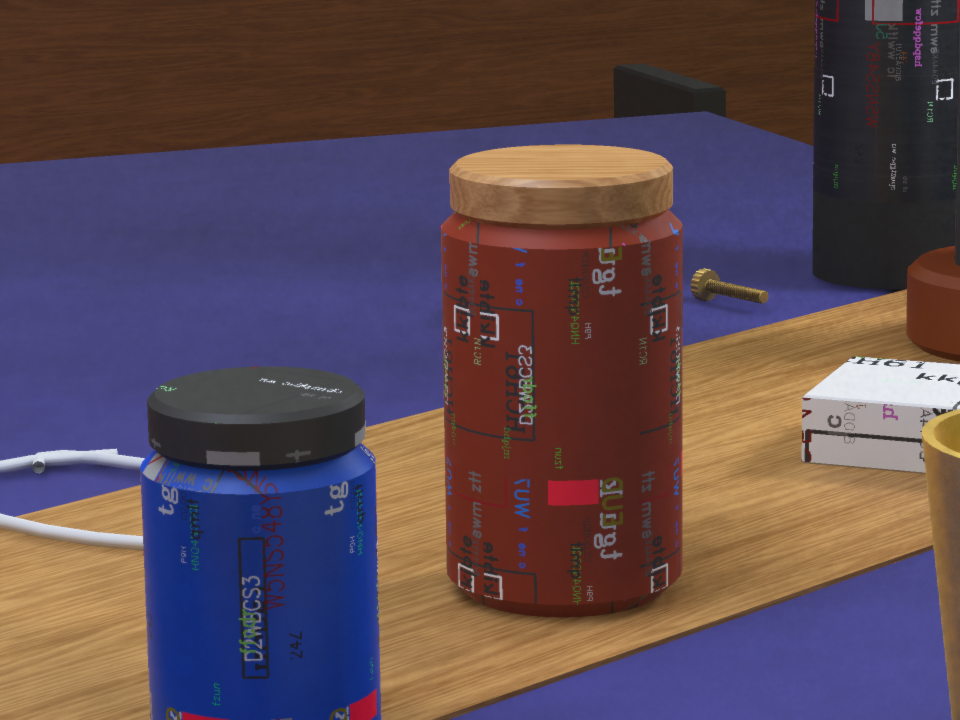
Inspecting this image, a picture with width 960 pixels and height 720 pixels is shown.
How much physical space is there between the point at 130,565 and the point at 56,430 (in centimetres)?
19.1

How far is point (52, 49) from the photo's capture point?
4722mm

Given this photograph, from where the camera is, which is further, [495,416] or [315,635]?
[495,416]

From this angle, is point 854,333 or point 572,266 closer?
point 572,266

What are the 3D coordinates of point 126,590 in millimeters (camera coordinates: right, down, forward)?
(-113, 73, 998)

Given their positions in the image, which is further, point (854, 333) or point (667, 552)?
point (854, 333)

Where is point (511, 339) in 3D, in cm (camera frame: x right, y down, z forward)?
(0.9, -0.6, 94.2)

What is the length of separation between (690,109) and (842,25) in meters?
2.255

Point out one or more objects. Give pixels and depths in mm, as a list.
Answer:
- jar (260,548): 810 mm

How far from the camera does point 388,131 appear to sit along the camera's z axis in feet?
16.418

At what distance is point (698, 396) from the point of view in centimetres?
123.5

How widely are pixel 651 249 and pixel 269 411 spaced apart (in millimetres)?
177

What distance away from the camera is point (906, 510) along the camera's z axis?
1.074 metres

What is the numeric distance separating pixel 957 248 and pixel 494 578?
16.05 inches

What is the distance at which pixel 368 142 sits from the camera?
186.0 cm

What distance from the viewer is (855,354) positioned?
130.2 centimetres

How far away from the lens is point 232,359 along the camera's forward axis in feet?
4.319

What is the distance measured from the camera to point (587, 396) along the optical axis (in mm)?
943
